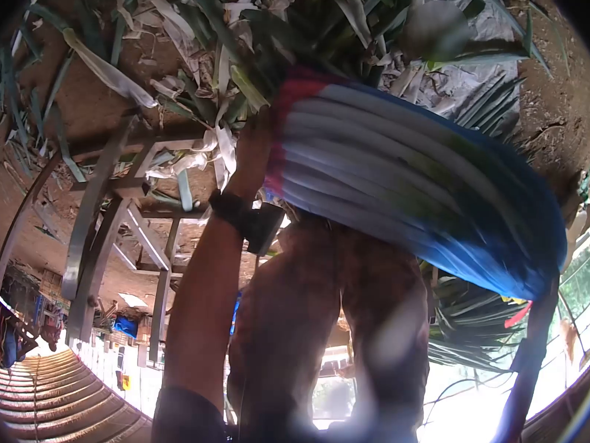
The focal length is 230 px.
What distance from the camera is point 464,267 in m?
0.311

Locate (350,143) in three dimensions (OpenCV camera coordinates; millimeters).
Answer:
(81, -114, 312)

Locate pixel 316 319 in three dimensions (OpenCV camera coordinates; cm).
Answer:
(3.6, 16.1, 34.8)

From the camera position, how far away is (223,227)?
275mm

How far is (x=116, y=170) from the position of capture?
443mm

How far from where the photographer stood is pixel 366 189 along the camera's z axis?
34.1 cm

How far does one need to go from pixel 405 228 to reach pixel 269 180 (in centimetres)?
25.7

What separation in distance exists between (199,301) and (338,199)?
26.4 cm

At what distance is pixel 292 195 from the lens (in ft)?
1.334

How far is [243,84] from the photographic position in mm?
350

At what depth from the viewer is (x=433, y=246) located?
0.327 metres

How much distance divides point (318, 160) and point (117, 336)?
4774 millimetres

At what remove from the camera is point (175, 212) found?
2.057ft

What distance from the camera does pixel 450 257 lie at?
31.7 centimetres

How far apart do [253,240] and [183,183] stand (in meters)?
0.383

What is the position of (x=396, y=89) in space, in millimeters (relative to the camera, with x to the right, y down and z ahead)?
(211, -273, 378)

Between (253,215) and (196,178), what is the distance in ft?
1.141
